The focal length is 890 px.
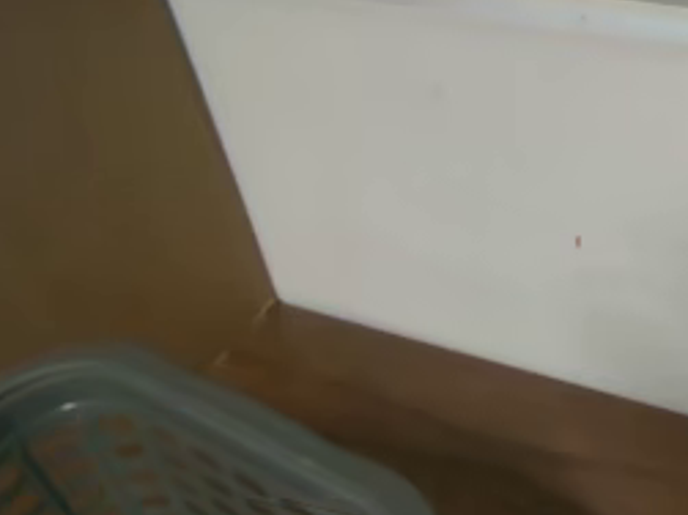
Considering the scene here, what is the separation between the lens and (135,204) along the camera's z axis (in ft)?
2.62

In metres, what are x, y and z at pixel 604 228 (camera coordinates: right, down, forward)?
(0.199, -0.023, 0.661)

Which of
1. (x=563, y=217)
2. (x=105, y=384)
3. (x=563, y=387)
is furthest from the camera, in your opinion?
(x=563, y=387)

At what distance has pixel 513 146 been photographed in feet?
2.17

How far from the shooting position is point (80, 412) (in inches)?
21.32

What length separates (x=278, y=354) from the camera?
3.022ft

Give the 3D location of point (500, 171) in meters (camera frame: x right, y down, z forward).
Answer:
(0.122, -0.067, 0.684)

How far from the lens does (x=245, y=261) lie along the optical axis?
930mm

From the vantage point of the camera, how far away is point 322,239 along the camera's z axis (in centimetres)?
87.2

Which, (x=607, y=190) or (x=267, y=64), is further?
(x=267, y=64)

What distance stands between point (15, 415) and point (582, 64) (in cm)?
40.0

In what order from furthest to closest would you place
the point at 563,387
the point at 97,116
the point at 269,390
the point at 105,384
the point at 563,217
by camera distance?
the point at 269,390, the point at 563,387, the point at 97,116, the point at 563,217, the point at 105,384

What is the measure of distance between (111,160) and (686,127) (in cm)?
45.1

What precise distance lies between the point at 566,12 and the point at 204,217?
420 mm

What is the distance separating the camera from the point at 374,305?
89.6 centimetres

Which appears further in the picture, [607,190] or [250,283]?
[250,283]

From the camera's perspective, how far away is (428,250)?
31.25 inches

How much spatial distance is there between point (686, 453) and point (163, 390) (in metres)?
0.44

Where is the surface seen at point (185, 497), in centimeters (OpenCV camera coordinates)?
(-9.4, 14.8, 57.5)

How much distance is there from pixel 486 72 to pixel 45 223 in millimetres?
349

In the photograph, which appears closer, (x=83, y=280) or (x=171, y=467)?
(x=171, y=467)

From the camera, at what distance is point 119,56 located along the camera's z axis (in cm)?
74.8

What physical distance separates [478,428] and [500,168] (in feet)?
0.81
